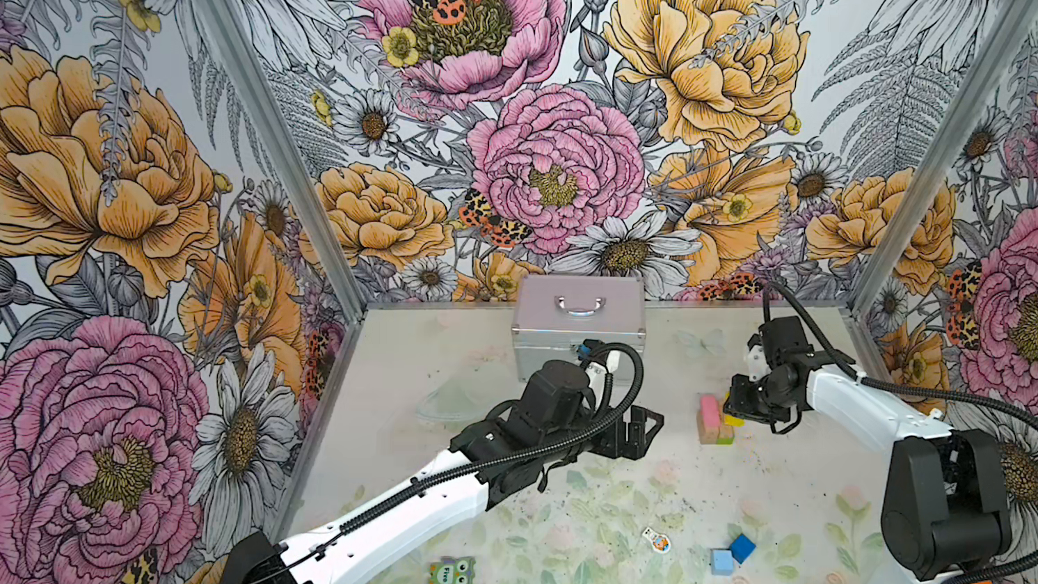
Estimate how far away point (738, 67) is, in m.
0.878
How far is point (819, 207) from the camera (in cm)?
108.2
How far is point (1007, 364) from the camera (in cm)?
84.8
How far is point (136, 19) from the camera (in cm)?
66.5
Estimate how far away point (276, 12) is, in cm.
81.2
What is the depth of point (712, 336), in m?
1.193
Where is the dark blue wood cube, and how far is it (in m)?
(741, 548), 0.861 m
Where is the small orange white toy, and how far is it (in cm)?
(661, 542), 86.9 cm
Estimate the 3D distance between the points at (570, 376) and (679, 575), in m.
0.452
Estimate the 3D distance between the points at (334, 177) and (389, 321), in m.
0.341
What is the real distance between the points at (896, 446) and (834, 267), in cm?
80.8
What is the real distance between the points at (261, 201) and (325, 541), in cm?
72.5
